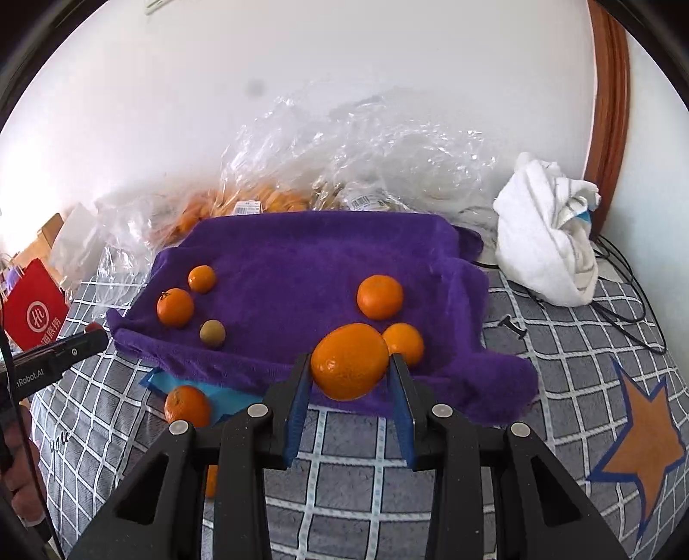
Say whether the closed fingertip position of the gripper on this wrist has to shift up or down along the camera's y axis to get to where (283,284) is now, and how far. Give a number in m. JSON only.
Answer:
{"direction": "up", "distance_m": 0.045}

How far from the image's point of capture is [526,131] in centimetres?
31.8

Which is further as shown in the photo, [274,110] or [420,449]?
[274,110]

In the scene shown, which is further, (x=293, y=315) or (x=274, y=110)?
(x=274, y=110)

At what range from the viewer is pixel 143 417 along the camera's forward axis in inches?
6.63

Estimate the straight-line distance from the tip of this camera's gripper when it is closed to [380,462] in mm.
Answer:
80

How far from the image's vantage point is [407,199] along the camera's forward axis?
32.1 cm

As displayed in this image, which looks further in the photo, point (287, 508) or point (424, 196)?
point (424, 196)

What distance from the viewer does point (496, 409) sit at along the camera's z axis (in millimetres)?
145

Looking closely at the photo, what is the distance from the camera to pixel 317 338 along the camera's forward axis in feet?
0.726

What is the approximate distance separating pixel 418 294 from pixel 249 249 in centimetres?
21.6

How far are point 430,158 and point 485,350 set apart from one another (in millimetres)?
276

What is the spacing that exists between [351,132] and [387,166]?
0.077m

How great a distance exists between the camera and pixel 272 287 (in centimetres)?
26.9

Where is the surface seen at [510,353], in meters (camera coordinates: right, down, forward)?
(0.134, 0.050, 0.189)

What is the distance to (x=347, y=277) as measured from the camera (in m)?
0.270

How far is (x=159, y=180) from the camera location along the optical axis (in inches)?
16.75

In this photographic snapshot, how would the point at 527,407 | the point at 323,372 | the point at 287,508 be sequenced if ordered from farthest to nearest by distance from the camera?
1. the point at 527,407
2. the point at 287,508
3. the point at 323,372

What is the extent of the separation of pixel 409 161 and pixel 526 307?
24.4 centimetres

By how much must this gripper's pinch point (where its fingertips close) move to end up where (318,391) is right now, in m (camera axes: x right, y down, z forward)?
(-0.023, 0.031, 0.042)

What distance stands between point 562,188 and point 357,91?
31.5 centimetres

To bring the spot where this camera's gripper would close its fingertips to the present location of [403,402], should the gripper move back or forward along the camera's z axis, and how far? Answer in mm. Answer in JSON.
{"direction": "back", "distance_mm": 46}

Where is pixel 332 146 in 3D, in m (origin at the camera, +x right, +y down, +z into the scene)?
(-0.026, -0.218, 0.351)

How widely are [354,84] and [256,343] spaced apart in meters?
0.383

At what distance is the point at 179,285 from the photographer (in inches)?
10.66

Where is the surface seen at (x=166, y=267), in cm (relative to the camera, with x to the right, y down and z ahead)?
(-22.3, -3.1, 26.6)

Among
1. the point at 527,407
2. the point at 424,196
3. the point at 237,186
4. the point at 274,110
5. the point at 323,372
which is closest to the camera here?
the point at 323,372
